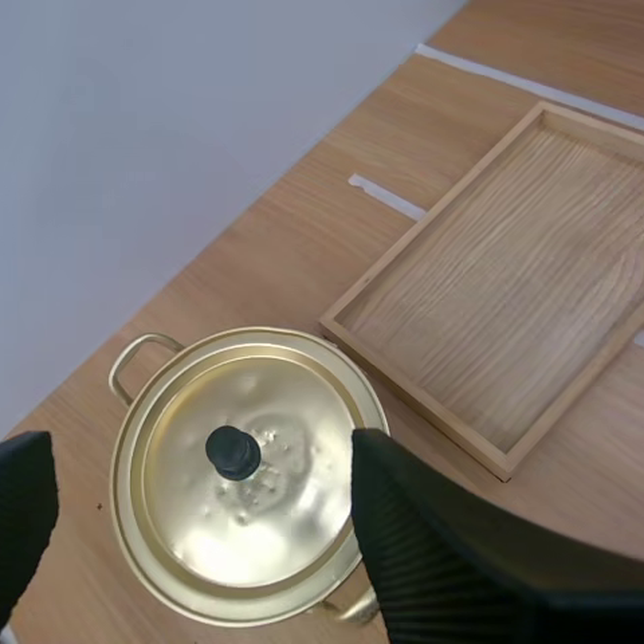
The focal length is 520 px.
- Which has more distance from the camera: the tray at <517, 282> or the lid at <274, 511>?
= tray
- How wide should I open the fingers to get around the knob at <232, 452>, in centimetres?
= 3.4
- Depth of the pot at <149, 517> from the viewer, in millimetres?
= 304
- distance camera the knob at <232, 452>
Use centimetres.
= 27.4
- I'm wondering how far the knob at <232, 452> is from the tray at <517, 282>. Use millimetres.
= 239
